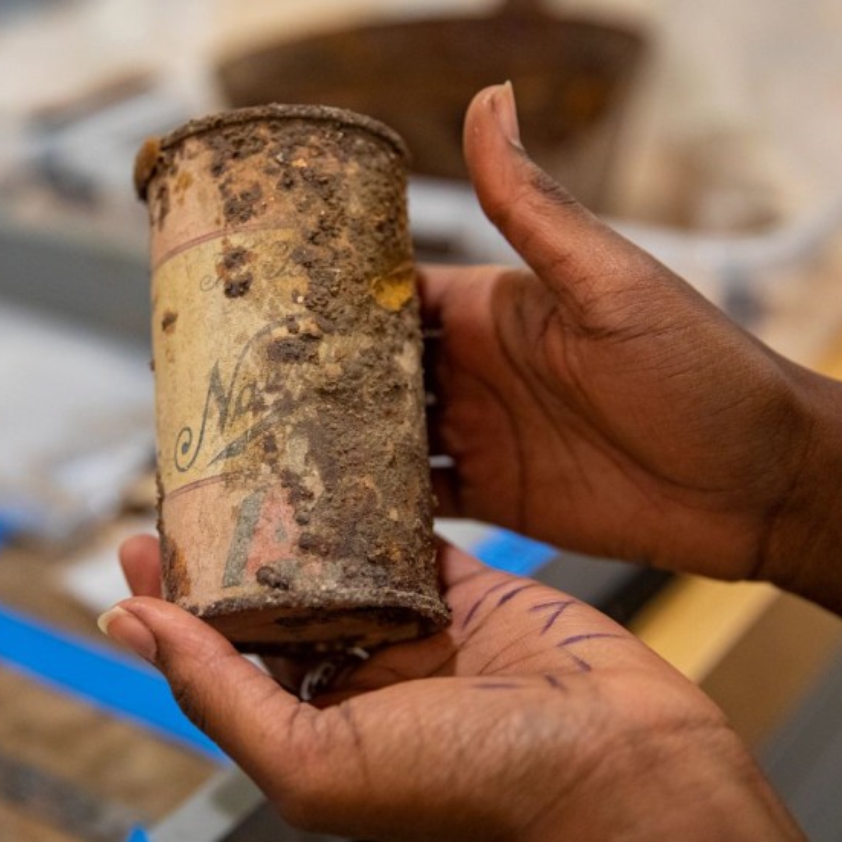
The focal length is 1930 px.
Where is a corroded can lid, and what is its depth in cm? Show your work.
Pixel: (259, 115)
Edges: (139, 152), (381, 121)
Size in pixels = sqrt((381 - 139)^2 + (152 - 121)^2) = 244 px
Physical size ≈ 6.0 cm
Depth = focal length * physical size / size in pixels = 1930 * 6.0 / 244 = 47.5 cm
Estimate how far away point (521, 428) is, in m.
0.56
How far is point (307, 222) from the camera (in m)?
0.47
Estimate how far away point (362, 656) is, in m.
0.49
